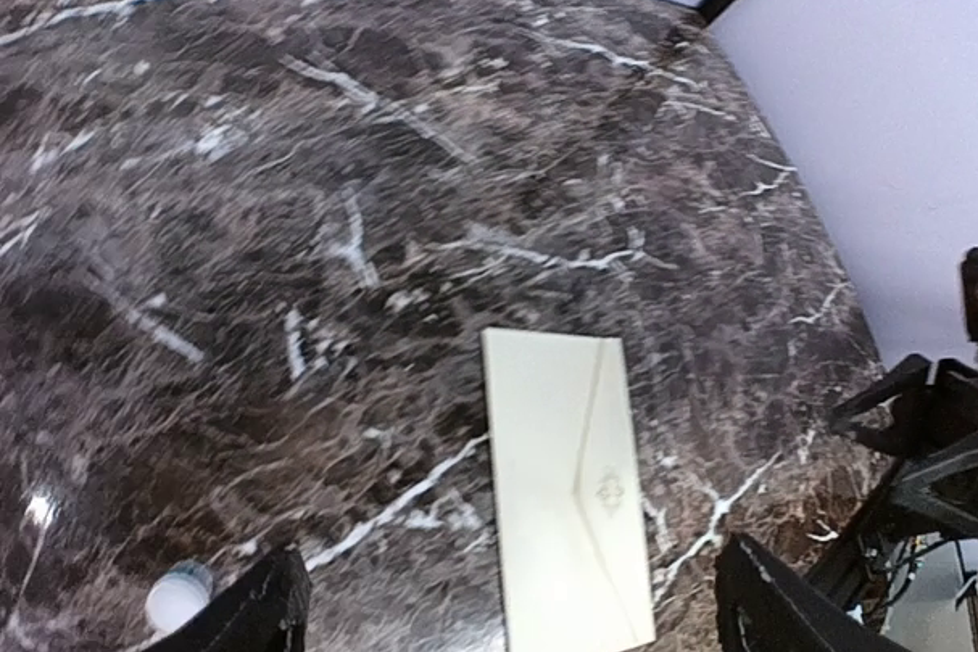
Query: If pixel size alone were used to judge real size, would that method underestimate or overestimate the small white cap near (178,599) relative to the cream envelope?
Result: overestimate
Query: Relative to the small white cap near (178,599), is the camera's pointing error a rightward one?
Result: yes
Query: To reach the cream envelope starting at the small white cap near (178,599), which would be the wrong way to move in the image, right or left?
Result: left
